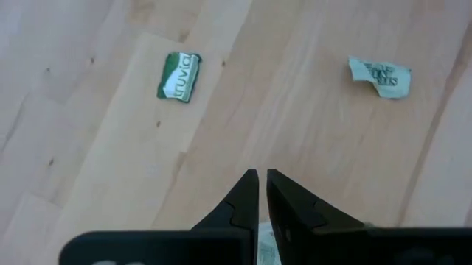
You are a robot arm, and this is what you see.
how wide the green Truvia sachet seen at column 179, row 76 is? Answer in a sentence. The estimated width of the green Truvia sachet seen at column 179, row 76 is 3.3 centimeters.
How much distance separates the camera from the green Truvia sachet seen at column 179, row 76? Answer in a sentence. The camera is separated from the green Truvia sachet seen at column 179, row 76 by 21.8 centimeters.
